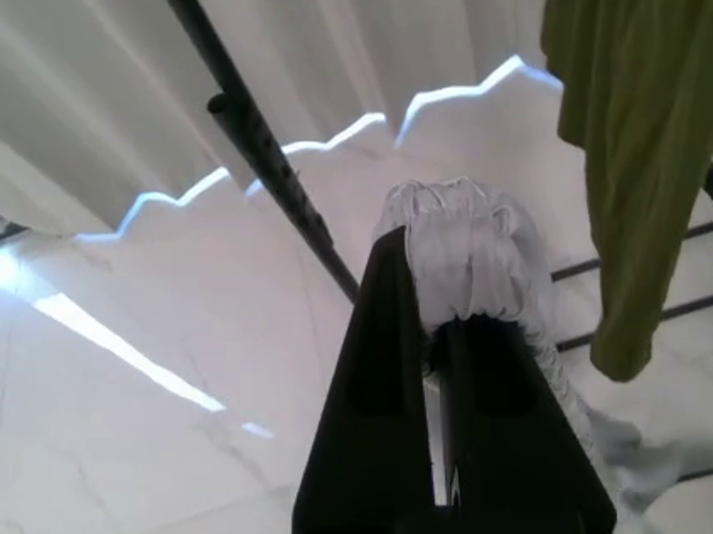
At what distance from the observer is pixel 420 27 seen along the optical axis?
123.1cm

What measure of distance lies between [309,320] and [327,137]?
1.673ft

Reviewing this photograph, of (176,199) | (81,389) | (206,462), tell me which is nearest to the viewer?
(206,462)

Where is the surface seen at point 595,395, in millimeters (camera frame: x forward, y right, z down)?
(976, 431, 231)

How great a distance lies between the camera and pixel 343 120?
141.4 centimetres

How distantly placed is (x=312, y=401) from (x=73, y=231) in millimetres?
853

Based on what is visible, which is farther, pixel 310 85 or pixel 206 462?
pixel 310 85

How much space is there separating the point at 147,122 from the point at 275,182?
0.846m

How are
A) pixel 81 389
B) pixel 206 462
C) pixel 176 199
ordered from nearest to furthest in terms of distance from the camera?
pixel 206 462, pixel 81 389, pixel 176 199

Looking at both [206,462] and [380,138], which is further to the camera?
[380,138]

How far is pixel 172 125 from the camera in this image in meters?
1.311

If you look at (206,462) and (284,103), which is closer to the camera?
(206,462)

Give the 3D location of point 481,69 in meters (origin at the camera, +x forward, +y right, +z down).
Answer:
(1.347, 0.311, -0.491)

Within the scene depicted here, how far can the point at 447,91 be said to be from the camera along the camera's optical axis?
139.3 cm

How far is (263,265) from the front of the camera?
51.85 inches

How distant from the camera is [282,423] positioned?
3.681 feet

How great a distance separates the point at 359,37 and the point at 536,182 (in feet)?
1.665

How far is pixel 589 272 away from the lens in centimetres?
108.6

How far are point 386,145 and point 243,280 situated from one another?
0.490 metres

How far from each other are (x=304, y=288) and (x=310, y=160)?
0.374m

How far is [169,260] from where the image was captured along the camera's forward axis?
140.3cm

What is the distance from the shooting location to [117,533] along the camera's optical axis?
1.109 meters

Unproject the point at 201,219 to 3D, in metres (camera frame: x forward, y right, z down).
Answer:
(1.435, -0.402, -0.123)
